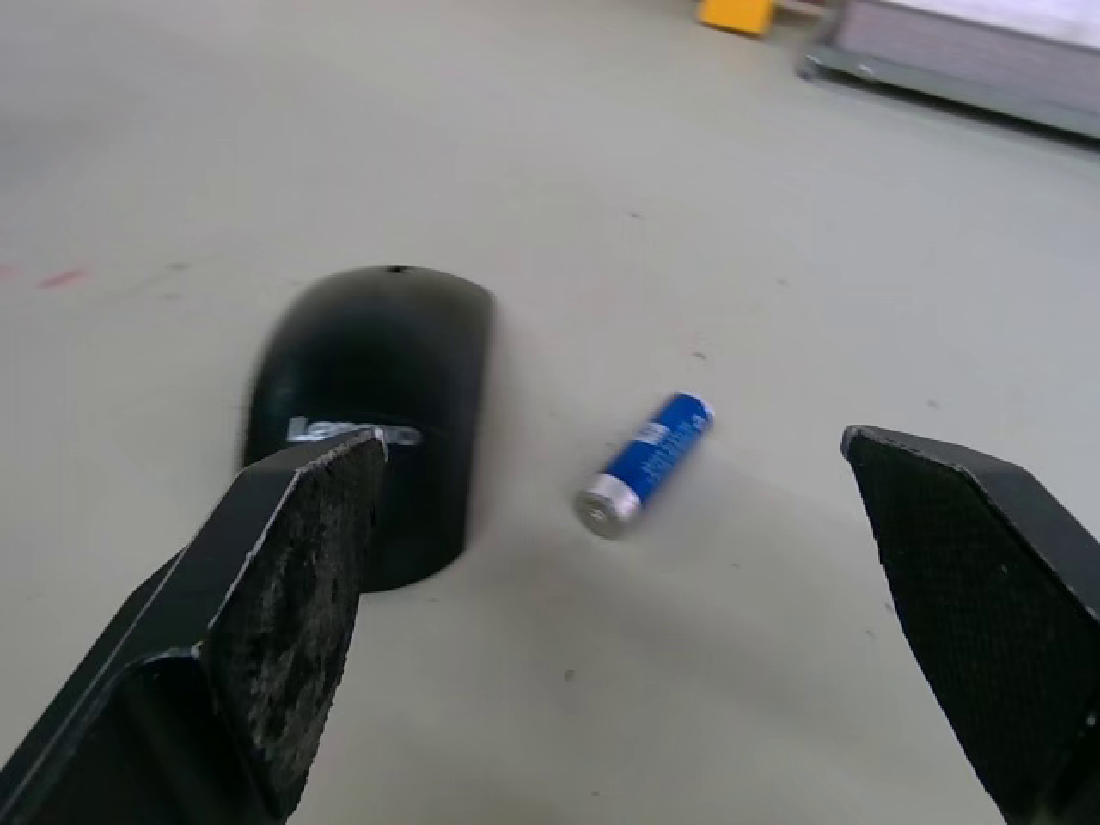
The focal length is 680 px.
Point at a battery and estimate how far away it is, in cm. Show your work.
Pixel: (636, 473)
Edges: (626, 446), (665, 482)
Apparent size = √((665 - 626)² + (482 - 446)²) = 53 px
Actual size ≈ 1.3 cm
Distance = focal length × actual size / apparent size = 680 × 1.3 / 53 = 16.7 cm
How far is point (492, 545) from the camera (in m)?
0.16
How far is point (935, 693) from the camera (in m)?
0.08
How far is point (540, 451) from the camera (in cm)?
18.0
